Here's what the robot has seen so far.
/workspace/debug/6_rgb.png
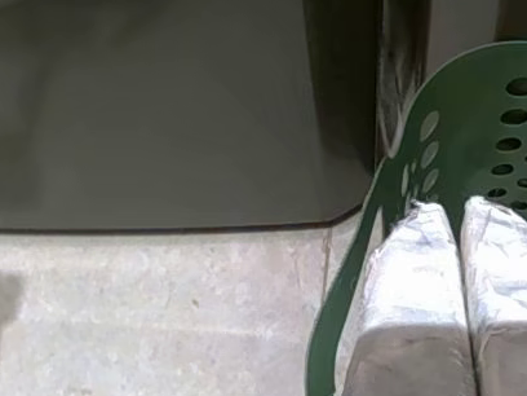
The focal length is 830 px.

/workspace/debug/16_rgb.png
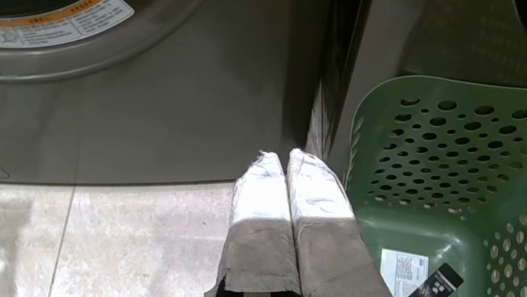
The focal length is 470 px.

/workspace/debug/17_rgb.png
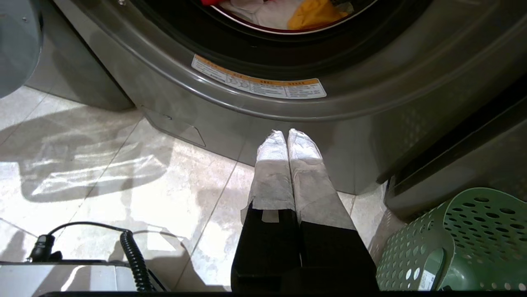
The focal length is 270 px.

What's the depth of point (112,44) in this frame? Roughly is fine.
approx. 47 cm
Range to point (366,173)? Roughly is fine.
approx. 60 cm
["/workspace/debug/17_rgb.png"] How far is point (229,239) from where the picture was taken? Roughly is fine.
approx. 70 cm
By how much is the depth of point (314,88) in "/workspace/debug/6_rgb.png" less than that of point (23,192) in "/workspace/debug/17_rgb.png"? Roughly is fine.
14 cm
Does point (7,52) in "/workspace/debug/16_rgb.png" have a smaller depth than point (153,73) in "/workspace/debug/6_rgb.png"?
yes
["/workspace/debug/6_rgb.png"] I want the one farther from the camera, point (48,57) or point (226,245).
point (226,245)
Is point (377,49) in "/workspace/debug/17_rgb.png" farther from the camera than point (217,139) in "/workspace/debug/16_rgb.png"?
no
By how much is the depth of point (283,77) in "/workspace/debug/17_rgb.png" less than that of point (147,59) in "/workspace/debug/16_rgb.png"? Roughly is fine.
8 cm
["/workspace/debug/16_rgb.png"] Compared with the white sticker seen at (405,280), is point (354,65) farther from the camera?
no
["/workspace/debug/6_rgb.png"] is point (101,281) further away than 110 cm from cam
no
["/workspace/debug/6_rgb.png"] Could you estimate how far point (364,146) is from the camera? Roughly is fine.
approx. 69 cm
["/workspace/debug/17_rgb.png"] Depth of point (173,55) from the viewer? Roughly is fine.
approx. 48 cm
